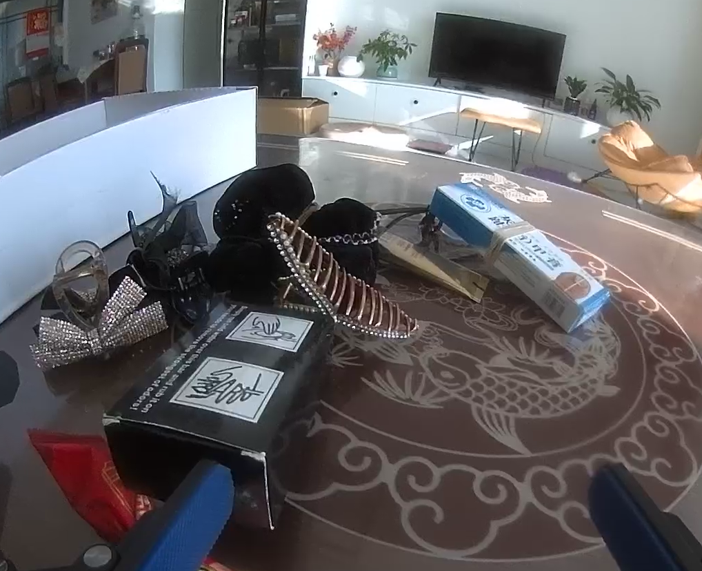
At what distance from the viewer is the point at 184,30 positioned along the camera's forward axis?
367.6 centimetres

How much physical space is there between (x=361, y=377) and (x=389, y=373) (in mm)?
15

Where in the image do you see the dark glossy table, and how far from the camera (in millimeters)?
(539, 421), 182 millimeters

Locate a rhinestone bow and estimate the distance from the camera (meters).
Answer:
(99, 328), 0.203 meters

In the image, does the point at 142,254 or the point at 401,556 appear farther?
the point at 142,254

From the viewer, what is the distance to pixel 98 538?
125 mm

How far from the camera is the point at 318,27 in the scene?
2.878 meters

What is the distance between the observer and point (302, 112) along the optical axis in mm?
2743

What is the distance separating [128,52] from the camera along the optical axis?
3372mm

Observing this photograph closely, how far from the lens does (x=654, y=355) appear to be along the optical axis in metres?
0.225

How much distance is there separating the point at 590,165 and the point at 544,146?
0.329 m

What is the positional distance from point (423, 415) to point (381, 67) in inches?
122.13

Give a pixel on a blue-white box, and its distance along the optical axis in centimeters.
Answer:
[522,252], 26.0 centimeters

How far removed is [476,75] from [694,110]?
1.527 m

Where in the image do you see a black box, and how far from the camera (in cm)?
(225, 390), 13.5 cm

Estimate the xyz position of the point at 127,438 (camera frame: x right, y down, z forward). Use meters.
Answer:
(-0.072, 0.045, 0.114)

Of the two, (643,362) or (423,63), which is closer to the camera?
(643,362)

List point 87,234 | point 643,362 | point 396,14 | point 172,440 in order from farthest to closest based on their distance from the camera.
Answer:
point 396,14 → point 87,234 → point 643,362 → point 172,440

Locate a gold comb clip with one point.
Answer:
(343, 279)

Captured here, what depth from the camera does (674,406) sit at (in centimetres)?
18.6

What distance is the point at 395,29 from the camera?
269.3 cm

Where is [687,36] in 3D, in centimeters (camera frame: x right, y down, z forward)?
(206.4, -176.5, 175.2)
